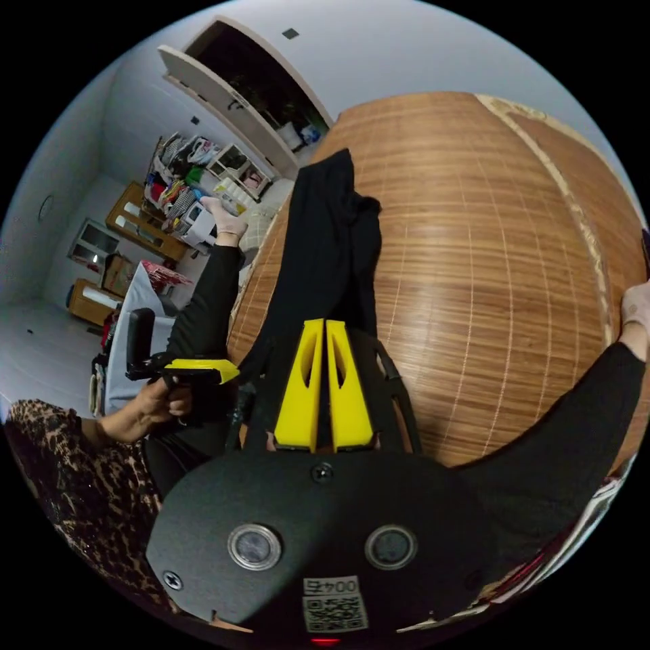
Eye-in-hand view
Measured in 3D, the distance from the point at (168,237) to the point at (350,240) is 4387 mm.
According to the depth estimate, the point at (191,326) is 438 mm from the camera.
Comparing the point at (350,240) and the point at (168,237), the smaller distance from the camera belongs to the point at (350,240).
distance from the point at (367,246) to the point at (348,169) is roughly 298 mm
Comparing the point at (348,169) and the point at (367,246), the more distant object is the point at (348,169).
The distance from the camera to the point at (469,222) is 251 mm.
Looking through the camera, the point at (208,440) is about 308 mm away.
